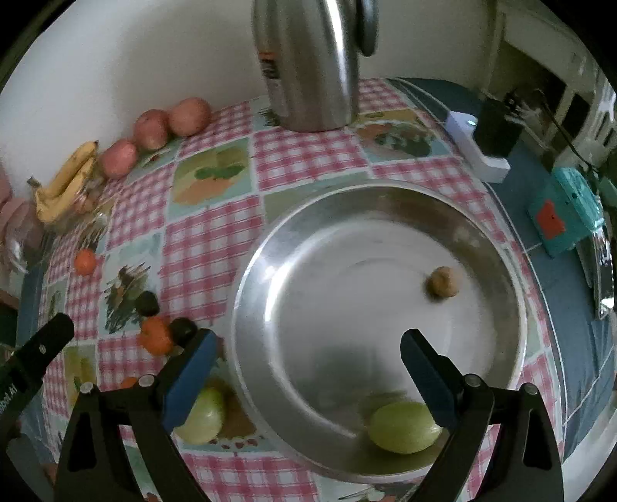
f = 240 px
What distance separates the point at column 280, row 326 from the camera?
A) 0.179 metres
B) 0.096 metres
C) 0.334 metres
A
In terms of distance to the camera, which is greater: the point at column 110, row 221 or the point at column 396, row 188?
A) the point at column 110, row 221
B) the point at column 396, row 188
A
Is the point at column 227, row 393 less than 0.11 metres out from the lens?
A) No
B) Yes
A
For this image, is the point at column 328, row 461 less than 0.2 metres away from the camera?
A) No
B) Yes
B
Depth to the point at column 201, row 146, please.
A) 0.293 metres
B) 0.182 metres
A
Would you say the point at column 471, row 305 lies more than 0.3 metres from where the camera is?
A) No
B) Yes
A
